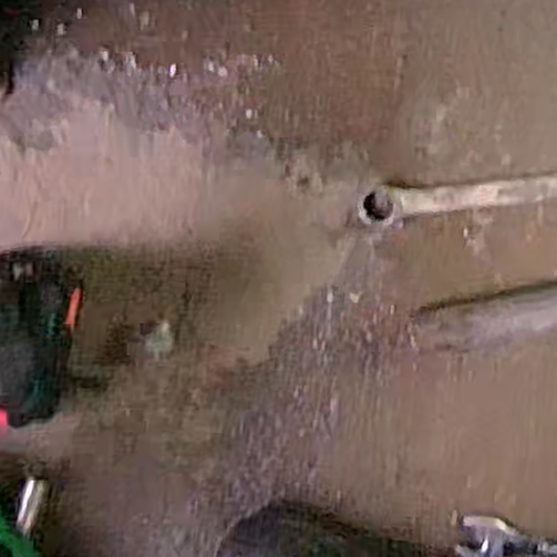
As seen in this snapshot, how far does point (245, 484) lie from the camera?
59.6 centimetres

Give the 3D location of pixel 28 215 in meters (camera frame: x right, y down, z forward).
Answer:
(-0.181, -0.046, 0.584)

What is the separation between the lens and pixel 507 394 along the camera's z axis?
57.0cm

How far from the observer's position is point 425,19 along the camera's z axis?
537 millimetres

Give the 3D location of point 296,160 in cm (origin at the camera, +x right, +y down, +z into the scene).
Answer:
(1.2, -8.3, 56.1)

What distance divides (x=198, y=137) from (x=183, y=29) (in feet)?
0.25

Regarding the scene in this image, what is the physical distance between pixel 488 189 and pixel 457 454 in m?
0.19

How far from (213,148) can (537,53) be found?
0.759 feet

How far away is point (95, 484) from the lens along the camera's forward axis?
0.60 metres

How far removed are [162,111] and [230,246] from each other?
108mm

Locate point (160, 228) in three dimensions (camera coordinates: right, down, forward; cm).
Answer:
(-8.5, -3.6, 57.8)

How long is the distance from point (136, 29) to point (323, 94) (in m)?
0.14

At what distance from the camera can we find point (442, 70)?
542 mm

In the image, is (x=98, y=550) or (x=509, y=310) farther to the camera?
(x=98, y=550)

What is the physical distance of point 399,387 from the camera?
576 mm

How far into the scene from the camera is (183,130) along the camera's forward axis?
567 mm

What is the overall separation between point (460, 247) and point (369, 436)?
0.15 meters

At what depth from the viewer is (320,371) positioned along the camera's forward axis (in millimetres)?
580

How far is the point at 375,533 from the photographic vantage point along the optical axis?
0.58m
